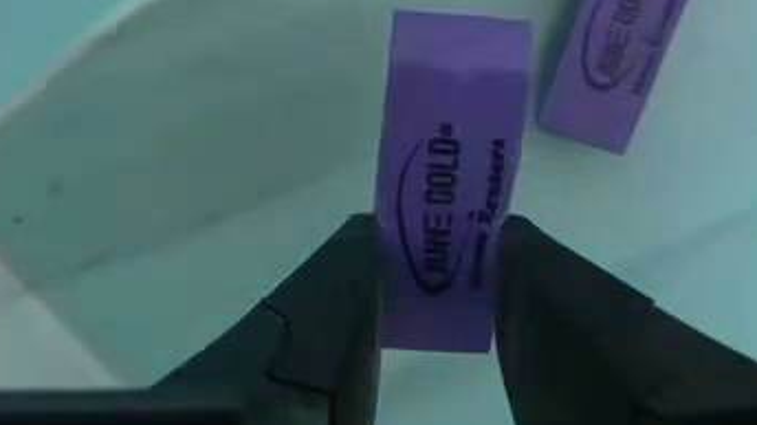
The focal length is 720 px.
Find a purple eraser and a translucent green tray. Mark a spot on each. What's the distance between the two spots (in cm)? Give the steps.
Purple eraser: pixel (452, 135), depth ~ 9.3 cm
Translucent green tray: pixel (210, 91), depth ~ 13.7 cm
Gap in the image plane ~ 4.2 cm
Depth gap = 13.7 - 9.3 = 4.4 cm
Distance = sqrt(gap in the image plane**2 + depth gap**2) = sqrt(4.2**2 + 4.4**2) = 6.1 cm
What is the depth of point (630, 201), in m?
0.155
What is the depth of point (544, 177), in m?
0.150
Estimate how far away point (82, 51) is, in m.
0.132
